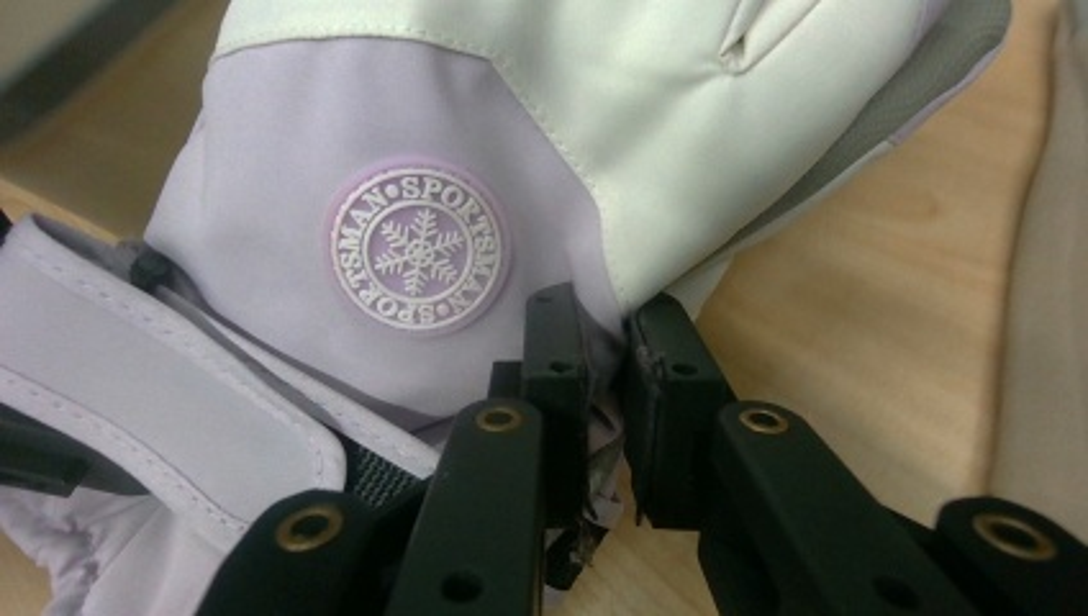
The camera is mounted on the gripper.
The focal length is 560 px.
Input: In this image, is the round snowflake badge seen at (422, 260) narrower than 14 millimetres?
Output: no
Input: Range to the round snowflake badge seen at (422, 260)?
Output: 90 millimetres
